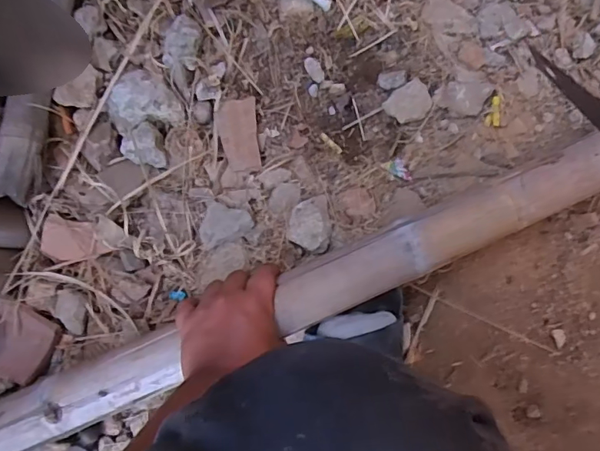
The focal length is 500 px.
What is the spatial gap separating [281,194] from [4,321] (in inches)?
14.64

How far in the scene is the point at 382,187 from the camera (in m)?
0.602

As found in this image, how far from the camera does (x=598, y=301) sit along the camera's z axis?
1.869 feet

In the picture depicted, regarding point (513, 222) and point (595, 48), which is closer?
point (513, 222)

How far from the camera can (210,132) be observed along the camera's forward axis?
24.88 inches

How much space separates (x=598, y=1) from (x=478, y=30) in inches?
5.44

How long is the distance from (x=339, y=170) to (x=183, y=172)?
7.65 inches

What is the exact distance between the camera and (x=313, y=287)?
491mm

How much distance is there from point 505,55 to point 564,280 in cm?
27.6

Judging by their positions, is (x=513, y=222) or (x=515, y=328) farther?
(x=515, y=328)

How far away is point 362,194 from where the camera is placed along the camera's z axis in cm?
59.4

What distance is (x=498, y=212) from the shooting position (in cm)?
47.3

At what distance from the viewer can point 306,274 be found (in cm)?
49.9

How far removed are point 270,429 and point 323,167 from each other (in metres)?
0.471

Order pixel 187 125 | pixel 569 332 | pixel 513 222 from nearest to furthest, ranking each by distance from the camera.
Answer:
pixel 513 222 < pixel 569 332 < pixel 187 125

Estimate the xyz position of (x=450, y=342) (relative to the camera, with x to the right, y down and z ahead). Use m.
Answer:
(0.178, 0.139, 0.582)

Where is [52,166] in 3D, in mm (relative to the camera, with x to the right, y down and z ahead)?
(-311, -74, 635)

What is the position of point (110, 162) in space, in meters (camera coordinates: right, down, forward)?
(-0.240, -0.079, 0.638)

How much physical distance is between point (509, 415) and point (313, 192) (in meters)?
0.347

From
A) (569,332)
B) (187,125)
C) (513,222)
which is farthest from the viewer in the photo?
(187,125)

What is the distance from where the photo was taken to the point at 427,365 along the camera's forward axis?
581mm

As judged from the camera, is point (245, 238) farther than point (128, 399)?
Yes

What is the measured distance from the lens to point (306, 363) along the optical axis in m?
0.198
